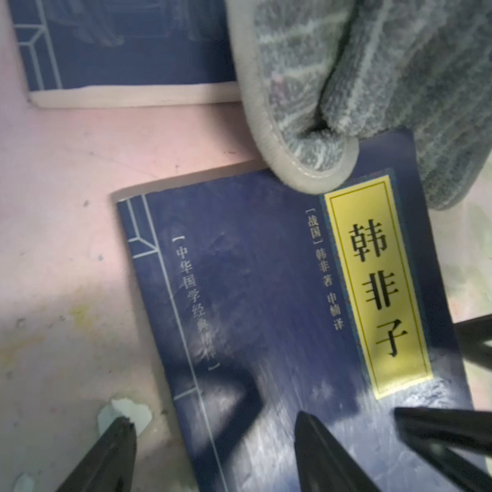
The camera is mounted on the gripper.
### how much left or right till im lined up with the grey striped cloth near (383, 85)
5.9 centimeters right

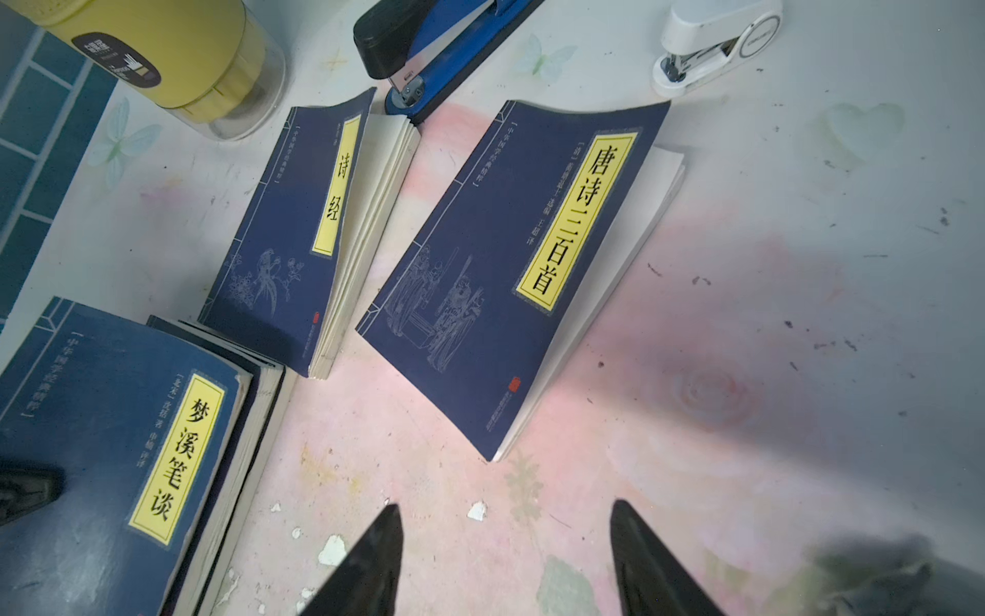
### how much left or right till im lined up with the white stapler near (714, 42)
12.4 centimeters right

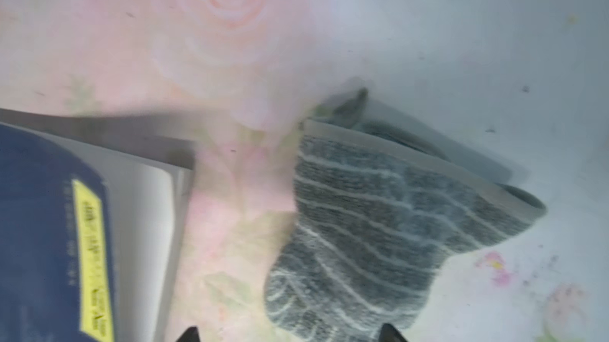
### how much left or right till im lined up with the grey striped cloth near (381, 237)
4.9 centimeters right

